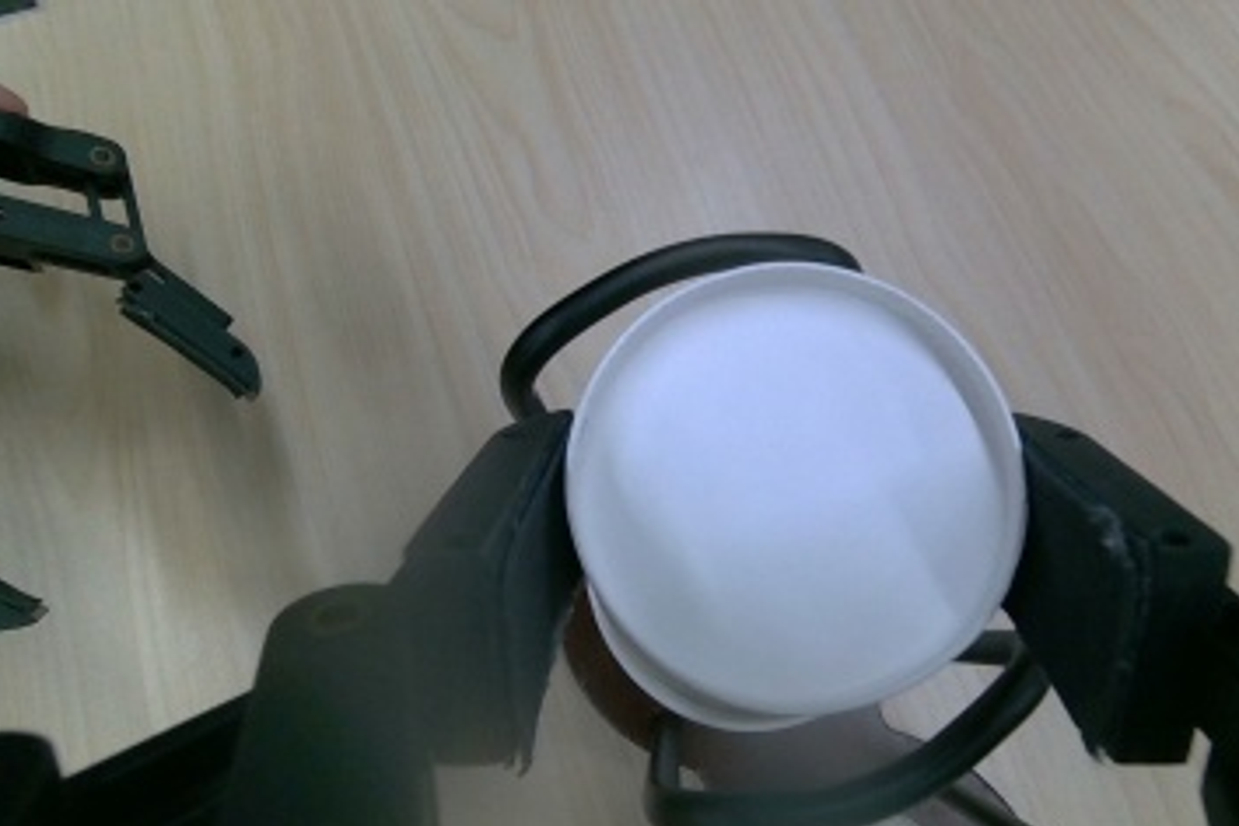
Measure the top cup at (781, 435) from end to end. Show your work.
Actual span ~ 4.9 cm
Edges: (741, 272), (850, 707)
Span in the image = sqrt((850 - 741)**2 + (707 - 272)**2) = 448 px
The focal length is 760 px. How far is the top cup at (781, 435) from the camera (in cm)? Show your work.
Depth = focal length * actual span / span in the image = 760 * 4.9 / 448 = 8.3 cm
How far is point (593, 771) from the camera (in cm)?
22.3
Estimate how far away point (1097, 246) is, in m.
0.277
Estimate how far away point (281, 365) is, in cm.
25.8
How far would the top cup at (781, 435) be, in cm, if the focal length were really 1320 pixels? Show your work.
Depth = focal length * actual span / span in the image = 1320 * 4.9 / 448 = 14.4 cm
